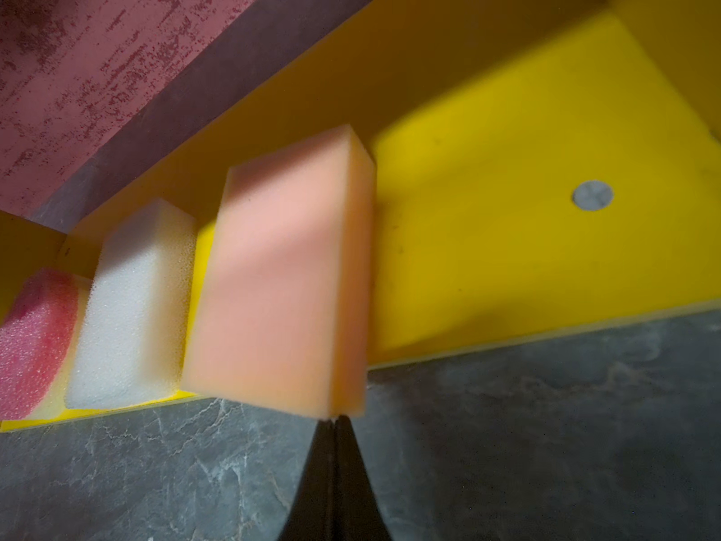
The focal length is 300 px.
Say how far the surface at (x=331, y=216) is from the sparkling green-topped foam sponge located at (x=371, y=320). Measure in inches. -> Not in the image
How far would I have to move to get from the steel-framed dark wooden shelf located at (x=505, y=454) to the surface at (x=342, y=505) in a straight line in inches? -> No steel-framed dark wooden shelf in view
